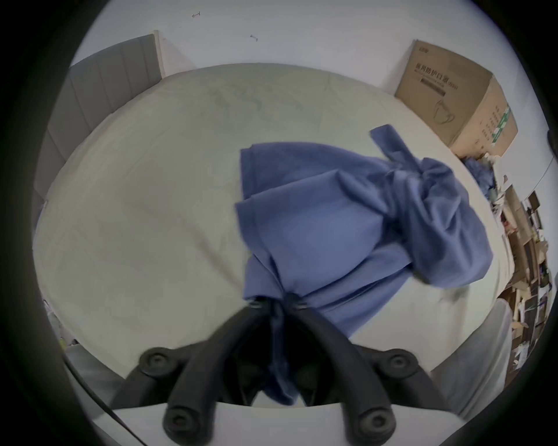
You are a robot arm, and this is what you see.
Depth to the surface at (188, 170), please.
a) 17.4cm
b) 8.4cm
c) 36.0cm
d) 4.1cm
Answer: a
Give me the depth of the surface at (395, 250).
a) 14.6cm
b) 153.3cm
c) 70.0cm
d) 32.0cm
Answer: a
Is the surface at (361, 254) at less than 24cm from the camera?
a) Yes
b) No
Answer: a
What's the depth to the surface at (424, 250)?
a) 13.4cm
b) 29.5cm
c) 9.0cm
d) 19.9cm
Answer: a
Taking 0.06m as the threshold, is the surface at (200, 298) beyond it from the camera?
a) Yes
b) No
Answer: a
